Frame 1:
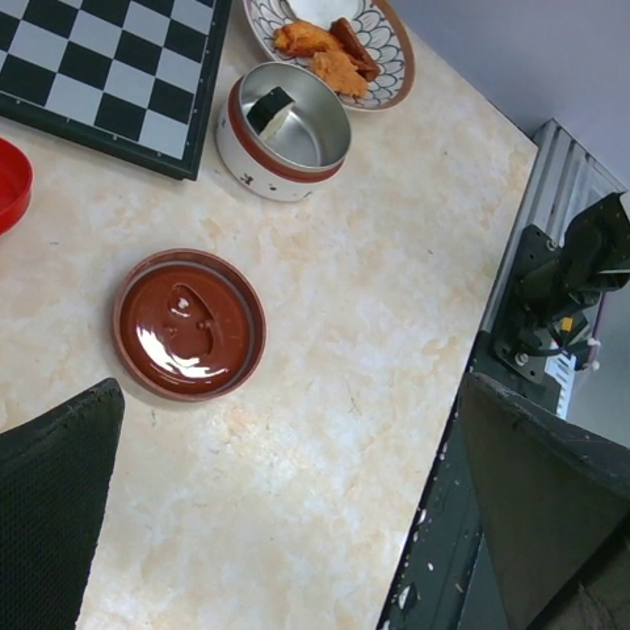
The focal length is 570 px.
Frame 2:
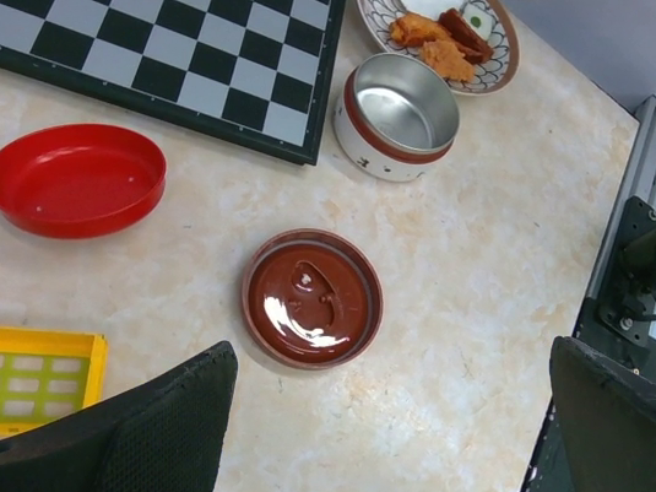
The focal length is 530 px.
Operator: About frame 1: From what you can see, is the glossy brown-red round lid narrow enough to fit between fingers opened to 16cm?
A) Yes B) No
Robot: A) Yes
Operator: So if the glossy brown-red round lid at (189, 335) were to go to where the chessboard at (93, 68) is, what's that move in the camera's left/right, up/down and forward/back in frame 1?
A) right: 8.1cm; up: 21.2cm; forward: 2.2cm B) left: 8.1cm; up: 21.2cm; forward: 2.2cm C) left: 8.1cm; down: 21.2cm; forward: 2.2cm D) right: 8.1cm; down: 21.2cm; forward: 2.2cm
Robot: B) left: 8.1cm; up: 21.2cm; forward: 2.2cm
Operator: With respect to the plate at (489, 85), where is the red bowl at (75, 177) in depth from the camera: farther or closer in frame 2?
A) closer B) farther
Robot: A) closer
